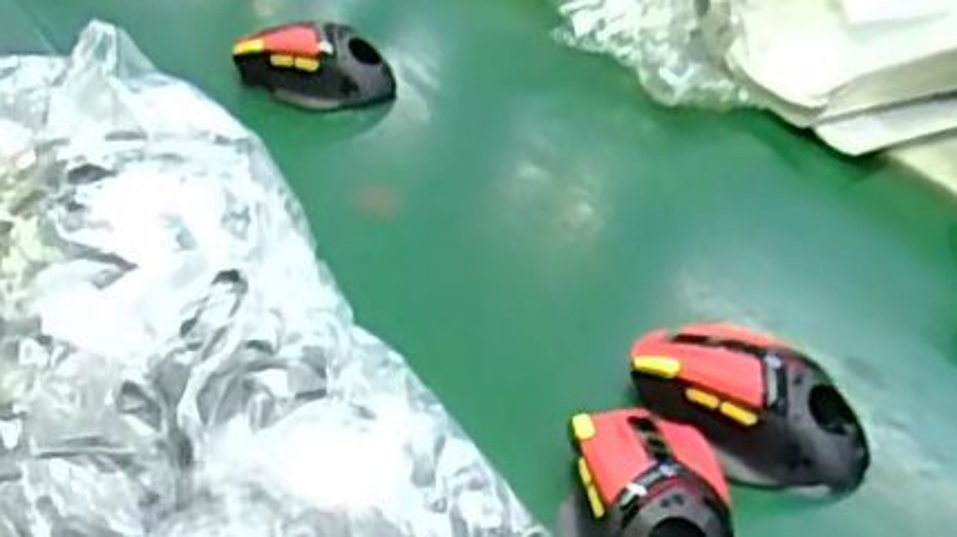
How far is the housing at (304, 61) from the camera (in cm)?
89.4
